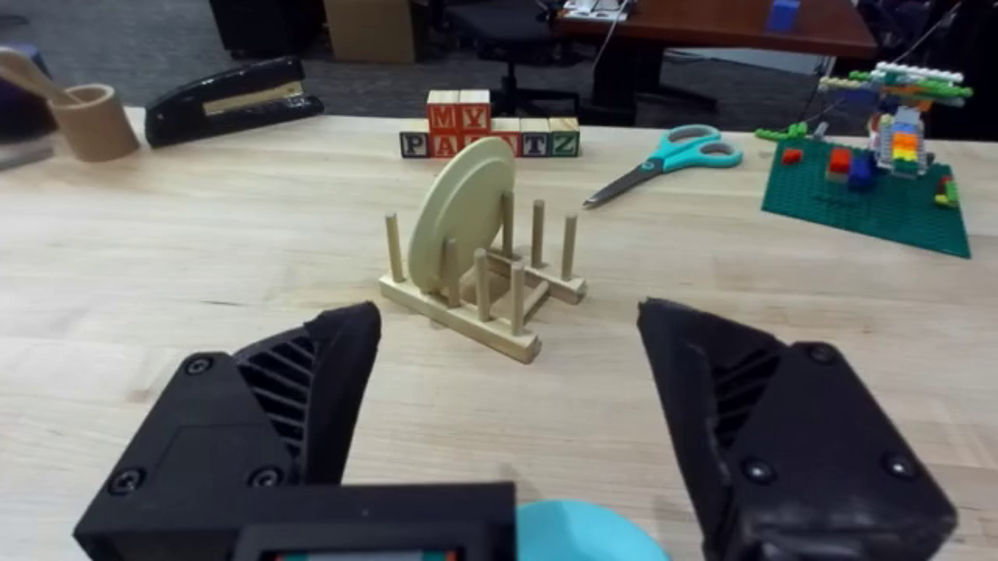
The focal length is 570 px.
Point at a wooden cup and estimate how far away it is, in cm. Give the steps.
Pixel: (95, 127)
Edges: (76, 88), (111, 159)
Span in pixels = √((111 − 76)² + (159 − 88)²) = 79 px
True span ≈ 7.7 cm
Depth = focal length × true span ÷ span in pixels = 570 × 7.7 ÷ 79 = 55.6 cm
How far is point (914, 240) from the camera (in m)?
0.471
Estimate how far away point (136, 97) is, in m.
2.634
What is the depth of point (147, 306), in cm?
41.2
